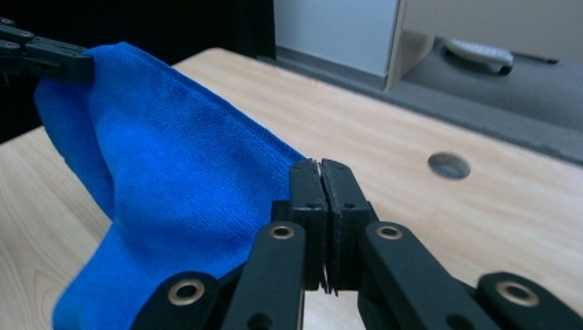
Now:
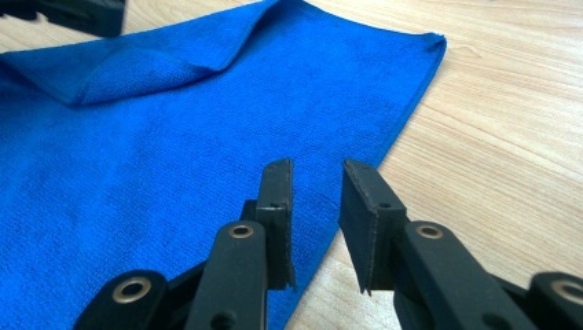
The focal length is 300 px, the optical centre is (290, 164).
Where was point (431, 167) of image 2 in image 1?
hidden
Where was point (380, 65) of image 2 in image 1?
hidden
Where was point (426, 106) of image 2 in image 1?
hidden
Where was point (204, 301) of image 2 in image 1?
on the gripper
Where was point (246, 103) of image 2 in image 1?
hidden
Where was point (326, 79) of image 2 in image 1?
hidden
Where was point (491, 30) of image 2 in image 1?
[448, 206]
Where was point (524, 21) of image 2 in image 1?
[470, 201]
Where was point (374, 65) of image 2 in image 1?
hidden
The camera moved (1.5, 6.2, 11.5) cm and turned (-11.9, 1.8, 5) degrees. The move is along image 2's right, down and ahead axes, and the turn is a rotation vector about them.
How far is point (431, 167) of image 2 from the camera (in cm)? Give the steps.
In image 1: hidden, so can't triangulate
Depth ≈ 16.0 cm
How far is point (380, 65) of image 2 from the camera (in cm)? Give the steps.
In image 1: hidden, so can't triangulate
Depth ≈ 20.5 cm
